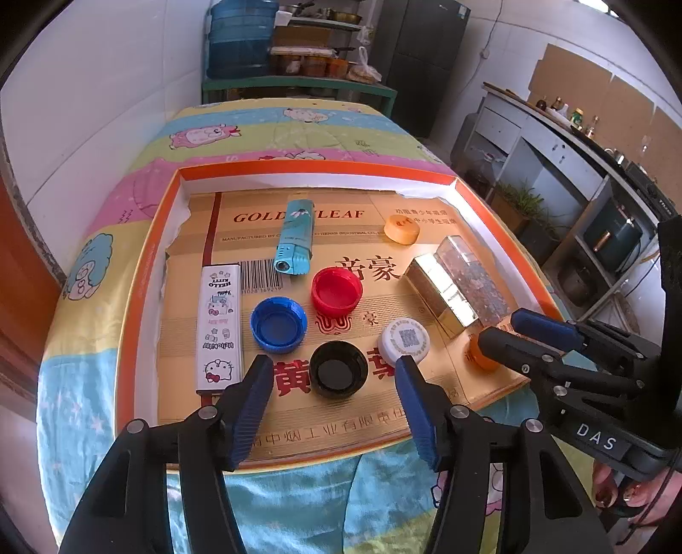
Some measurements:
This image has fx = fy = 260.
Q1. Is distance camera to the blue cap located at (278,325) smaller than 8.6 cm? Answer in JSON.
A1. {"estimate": false}

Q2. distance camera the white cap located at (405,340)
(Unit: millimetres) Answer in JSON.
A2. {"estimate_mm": 143}

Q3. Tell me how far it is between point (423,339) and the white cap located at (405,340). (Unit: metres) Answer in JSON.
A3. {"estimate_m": 0.012}

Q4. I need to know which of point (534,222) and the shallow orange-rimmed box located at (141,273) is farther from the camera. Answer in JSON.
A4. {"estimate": "point (534,222)"}

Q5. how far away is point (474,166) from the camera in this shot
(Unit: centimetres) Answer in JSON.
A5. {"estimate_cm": 131.2}

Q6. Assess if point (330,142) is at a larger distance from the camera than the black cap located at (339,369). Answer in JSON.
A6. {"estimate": true}

